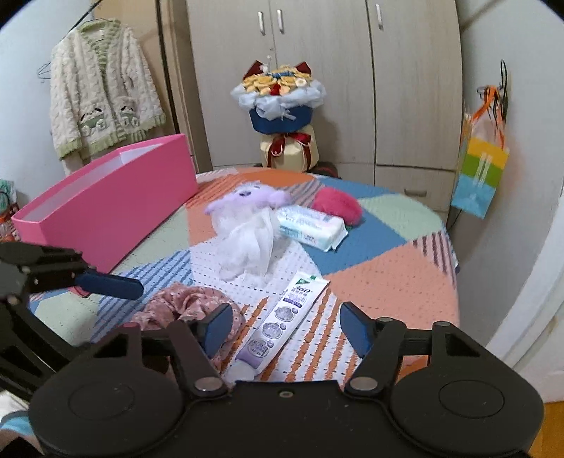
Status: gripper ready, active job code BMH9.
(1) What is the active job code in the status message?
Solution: The active job code is BMH9.
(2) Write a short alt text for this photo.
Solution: A black gripper reaches over a table holding a pink box, a white packet and several soft items, with cabinets behind.
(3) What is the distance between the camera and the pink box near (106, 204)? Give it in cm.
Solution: 26.8
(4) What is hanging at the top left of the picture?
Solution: A cream knitted cardigan on a hanger
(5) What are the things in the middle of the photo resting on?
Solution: A table with a multicolored patterned cloth
